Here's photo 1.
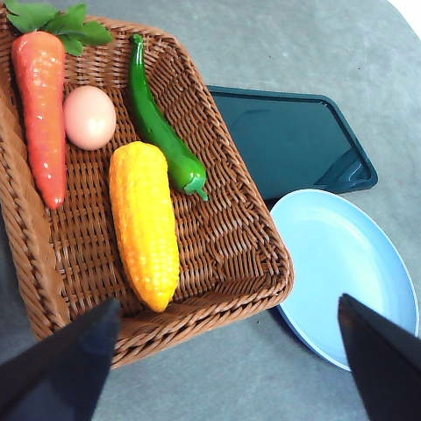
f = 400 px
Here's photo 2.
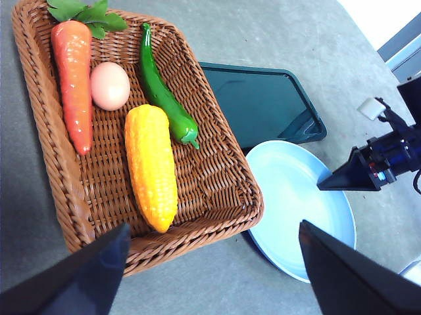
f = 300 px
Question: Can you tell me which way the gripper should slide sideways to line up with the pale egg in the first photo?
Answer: left

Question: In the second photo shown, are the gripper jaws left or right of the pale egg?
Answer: right

